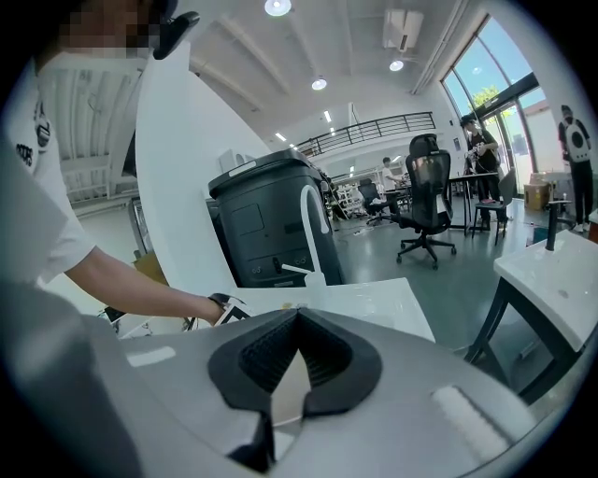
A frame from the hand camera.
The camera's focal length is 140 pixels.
**The point at (287, 136) further away than the point at (306, 246)? (yes/no)**
Yes

**Okay, the point at (400, 312) versus the point at (357, 136): which one's closer to the camera? Reply in plain English.**
Between the point at (400, 312) and the point at (357, 136), the one that comes first in depth is the point at (400, 312).

**what depth is the point at (377, 264) at
(Unit: m) Reply in plain English.**
The camera is separated from the point at (377, 264) by 1.5m.

**Distance of the point at (277, 136) from the lens (m)? Reply in plain English.**
The camera depth at the point at (277, 136) is 4.8m.

**In the actual world, the point at (357, 136) is how far from the point at (400, 312) (m)? Reply in plain English.**
The estimated distance from the point at (400, 312) to the point at (357, 136) is 6.3m.

